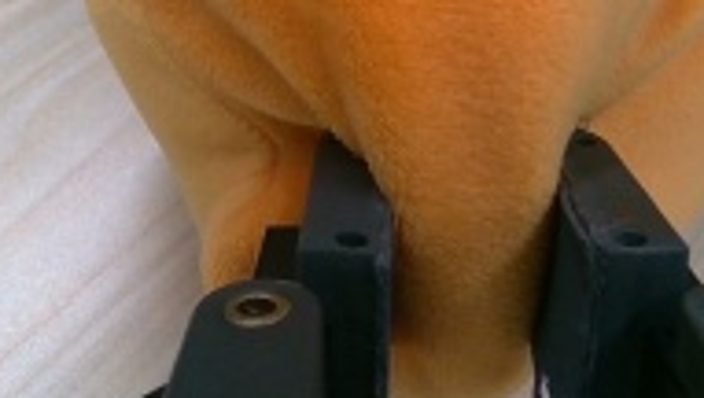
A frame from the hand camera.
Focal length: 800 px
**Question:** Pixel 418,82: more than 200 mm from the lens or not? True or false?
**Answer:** False

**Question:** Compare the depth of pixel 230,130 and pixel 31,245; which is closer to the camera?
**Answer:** pixel 230,130

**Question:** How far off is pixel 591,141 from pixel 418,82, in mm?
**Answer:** 28

